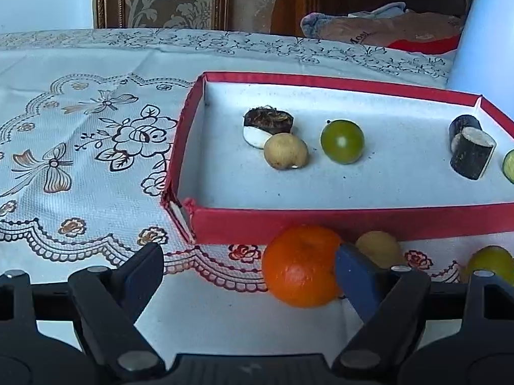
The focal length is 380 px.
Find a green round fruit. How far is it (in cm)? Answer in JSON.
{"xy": [342, 138], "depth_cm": 27.9}
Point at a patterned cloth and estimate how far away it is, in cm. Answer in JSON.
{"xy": [25, 152], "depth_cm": 27.6}
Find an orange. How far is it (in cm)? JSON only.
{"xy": [299, 259], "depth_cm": 17.0}
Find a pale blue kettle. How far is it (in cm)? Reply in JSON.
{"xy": [510, 45], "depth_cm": 35.5}
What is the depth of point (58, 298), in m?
0.086
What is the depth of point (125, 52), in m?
0.500
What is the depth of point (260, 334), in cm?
16.4
